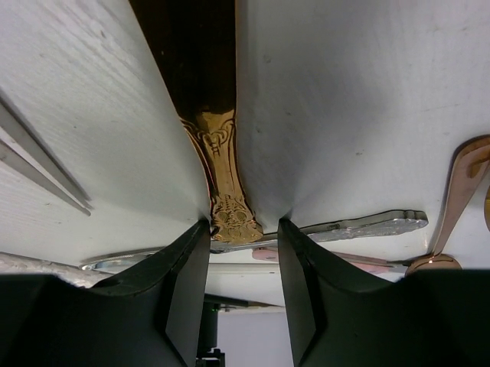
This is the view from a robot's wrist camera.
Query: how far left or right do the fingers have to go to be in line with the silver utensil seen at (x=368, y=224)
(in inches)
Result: Probably 2.4 in to the right.
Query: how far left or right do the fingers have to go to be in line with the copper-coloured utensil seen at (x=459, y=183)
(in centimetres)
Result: It comes to 7.6 cm to the right.
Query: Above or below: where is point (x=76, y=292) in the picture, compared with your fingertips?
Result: Point (x=76, y=292) appears below the fingertips in the picture.
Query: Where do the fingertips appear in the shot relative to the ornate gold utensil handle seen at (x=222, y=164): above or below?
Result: In the shot, the fingertips are below the ornate gold utensil handle seen at (x=222, y=164).
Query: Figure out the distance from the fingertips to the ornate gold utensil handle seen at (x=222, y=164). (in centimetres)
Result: 6.3 cm, roughly.
